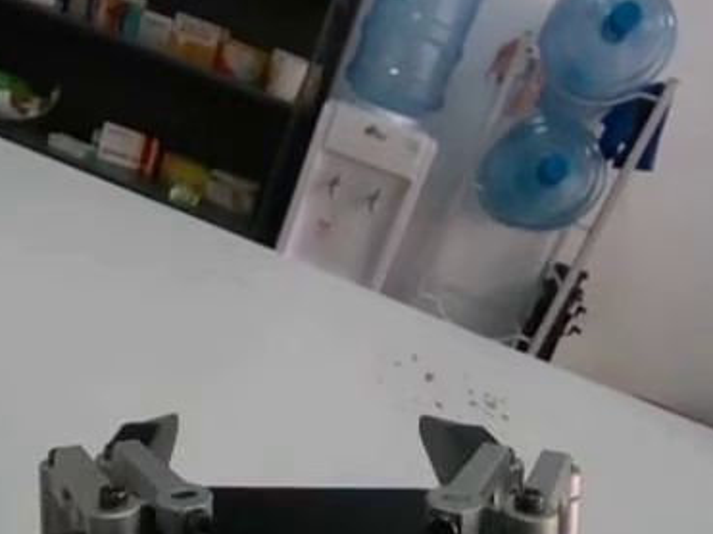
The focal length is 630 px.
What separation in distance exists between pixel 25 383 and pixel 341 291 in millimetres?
368

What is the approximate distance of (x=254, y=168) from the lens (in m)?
1.970

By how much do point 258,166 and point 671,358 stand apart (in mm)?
1399

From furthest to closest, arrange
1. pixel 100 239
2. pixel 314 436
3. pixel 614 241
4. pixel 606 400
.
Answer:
pixel 614 241 → pixel 606 400 → pixel 100 239 → pixel 314 436

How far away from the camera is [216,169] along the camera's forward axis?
75.89 inches

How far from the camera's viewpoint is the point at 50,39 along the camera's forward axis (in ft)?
6.342

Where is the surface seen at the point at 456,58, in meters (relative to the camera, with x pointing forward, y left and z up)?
(1.606, -0.238, 0.513)

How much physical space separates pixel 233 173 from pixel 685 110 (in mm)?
1276

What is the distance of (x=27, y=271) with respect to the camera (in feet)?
1.501

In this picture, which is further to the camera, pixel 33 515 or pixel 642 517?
pixel 642 517

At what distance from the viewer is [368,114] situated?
5.257 ft

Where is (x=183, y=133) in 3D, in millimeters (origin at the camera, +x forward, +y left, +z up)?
(1968, 557, 428)

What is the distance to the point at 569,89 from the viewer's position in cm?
150.5

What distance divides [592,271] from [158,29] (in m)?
1.486

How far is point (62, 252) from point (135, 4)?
1.617m

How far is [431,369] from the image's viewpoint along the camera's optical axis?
57.3 cm

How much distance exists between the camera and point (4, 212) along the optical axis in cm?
53.3

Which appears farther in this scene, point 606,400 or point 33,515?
point 606,400

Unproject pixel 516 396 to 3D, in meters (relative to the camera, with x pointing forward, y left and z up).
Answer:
(0.591, -0.141, -0.117)

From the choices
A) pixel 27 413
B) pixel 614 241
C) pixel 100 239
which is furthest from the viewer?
pixel 614 241

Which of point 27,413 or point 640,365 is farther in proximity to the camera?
point 640,365

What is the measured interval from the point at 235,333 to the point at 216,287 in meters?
0.080

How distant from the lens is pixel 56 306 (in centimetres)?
42.9
